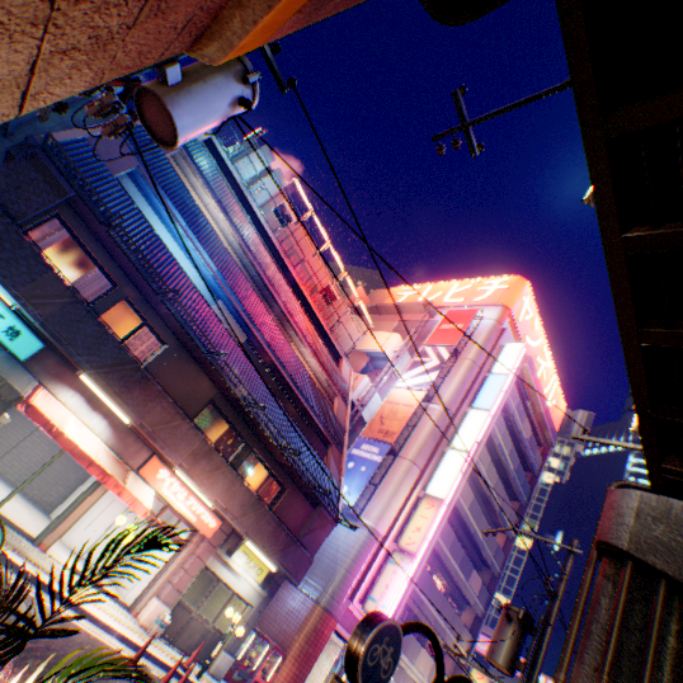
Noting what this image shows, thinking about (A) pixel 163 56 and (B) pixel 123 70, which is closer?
(B) pixel 123 70

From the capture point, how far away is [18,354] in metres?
10.9

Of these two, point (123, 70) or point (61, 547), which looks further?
point (61, 547)

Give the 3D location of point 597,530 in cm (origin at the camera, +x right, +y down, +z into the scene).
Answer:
(561, 416, 934)

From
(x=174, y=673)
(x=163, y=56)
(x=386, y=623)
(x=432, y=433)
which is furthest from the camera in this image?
(x=432, y=433)

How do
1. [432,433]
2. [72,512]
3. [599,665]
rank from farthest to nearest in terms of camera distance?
[432,433] → [72,512] → [599,665]

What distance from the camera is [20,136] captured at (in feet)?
46.7

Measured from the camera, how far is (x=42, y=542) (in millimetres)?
11699

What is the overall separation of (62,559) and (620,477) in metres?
82.8

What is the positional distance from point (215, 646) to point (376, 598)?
27.6 feet

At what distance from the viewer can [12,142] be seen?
14063 mm

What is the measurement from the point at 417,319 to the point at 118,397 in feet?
93.0

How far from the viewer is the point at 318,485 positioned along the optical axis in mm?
17156

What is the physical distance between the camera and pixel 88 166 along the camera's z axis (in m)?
11.6

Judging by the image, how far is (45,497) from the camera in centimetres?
1649

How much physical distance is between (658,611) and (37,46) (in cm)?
1110

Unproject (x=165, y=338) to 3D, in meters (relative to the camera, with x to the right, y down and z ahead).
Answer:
(-6.29, -0.10, 14.11)

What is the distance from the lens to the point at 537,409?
118 ft

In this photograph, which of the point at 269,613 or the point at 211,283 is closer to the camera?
the point at 211,283

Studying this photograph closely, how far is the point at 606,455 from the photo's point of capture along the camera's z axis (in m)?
75.9

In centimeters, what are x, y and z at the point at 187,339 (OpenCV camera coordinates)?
(-545, -6, 1397)

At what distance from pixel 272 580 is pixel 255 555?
1686mm

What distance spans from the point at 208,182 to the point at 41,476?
577 inches
